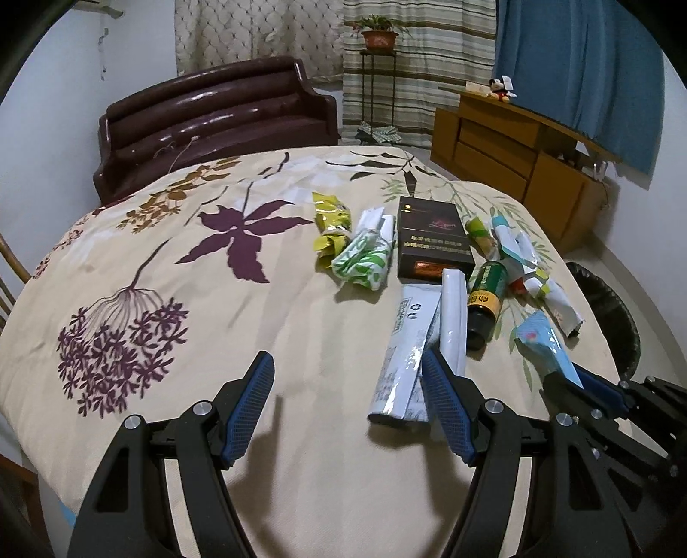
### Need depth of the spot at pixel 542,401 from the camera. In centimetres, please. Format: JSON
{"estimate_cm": 11.7}

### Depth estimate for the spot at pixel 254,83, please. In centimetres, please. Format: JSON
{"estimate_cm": 166.7}

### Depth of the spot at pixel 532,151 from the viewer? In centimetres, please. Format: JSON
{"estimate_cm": 103.3}

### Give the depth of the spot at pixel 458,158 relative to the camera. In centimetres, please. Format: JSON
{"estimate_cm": 164.4}

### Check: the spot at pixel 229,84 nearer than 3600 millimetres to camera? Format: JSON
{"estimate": true}

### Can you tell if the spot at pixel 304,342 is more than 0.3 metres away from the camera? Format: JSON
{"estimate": false}

